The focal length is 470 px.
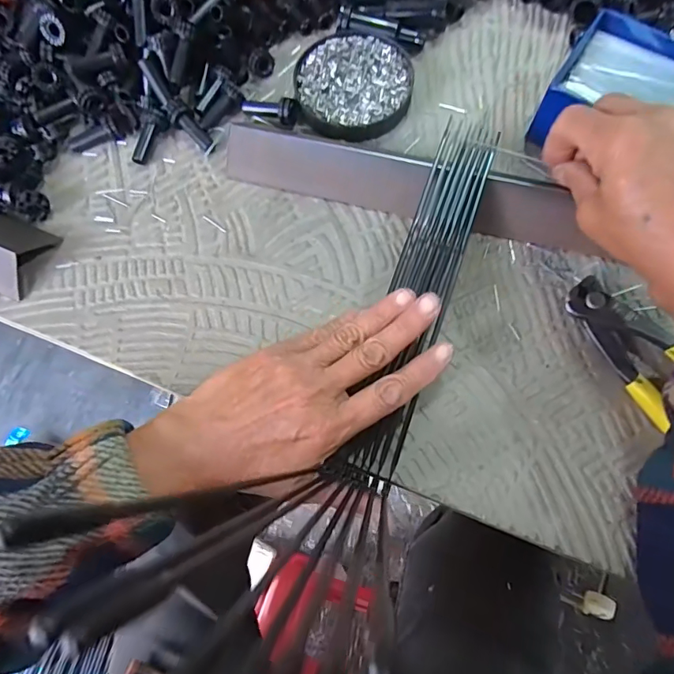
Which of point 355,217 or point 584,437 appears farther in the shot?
point 355,217

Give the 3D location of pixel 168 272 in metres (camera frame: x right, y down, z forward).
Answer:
(-0.112, -0.043, 0.310)

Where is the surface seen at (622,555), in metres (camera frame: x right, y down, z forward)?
(0.151, 0.116, 0.248)

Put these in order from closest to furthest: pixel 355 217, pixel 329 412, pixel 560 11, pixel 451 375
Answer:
pixel 329 412, pixel 451 375, pixel 355 217, pixel 560 11

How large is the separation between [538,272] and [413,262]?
84mm

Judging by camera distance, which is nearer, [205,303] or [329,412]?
[329,412]

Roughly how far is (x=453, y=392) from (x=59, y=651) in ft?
3.686

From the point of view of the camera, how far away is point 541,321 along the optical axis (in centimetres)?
28.9

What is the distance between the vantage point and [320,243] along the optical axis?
311 millimetres

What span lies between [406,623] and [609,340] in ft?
1.062

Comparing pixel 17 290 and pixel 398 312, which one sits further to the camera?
pixel 17 290

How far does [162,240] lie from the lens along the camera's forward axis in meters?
0.317

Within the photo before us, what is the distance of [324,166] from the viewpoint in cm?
31.5

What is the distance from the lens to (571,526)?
254 mm

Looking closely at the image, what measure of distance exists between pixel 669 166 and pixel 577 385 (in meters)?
0.125

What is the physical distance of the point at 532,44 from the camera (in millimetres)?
358

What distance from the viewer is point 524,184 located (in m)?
0.298

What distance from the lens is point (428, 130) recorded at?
0.336m

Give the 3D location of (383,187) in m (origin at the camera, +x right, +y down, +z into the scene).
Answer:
(0.032, -0.101, 0.315)

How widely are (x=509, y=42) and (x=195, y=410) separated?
13.97 inches

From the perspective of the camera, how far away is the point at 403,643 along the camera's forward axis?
0.426 meters

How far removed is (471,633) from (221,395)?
31.8cm

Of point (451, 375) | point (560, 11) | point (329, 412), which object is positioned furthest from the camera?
point (560, 11)
